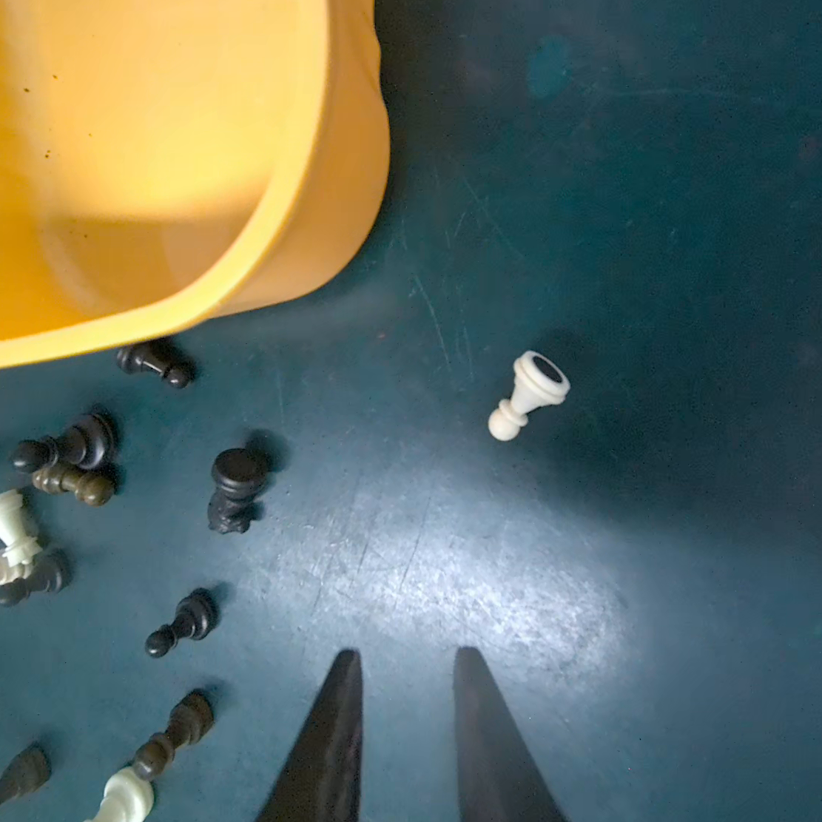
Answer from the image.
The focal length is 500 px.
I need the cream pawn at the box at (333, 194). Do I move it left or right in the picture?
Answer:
left
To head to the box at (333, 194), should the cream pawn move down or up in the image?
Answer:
up
